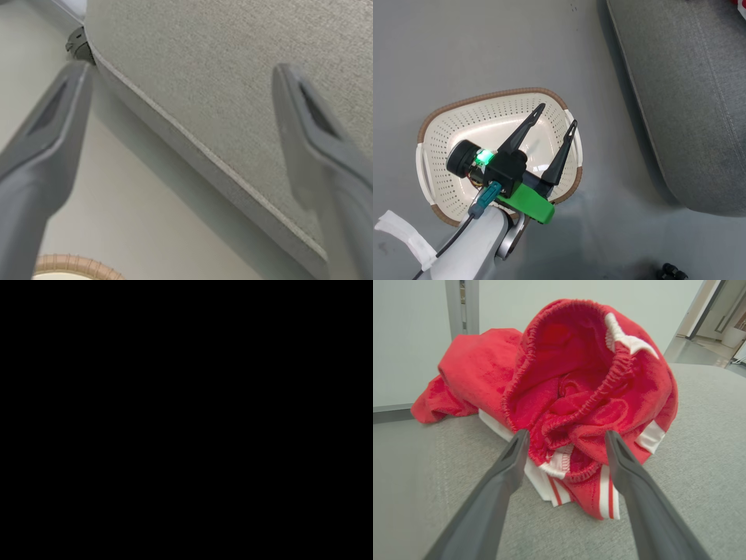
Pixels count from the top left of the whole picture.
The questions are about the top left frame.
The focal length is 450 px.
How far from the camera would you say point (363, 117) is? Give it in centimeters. About 33.3 cm
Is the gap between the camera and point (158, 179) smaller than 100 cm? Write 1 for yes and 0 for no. 1
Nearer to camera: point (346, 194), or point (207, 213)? Point (346, 194)
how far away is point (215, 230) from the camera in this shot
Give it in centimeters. About 54.8 cm
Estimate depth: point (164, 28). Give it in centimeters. About 41.9 cm
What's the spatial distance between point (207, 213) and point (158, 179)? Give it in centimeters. About 7.1 cm
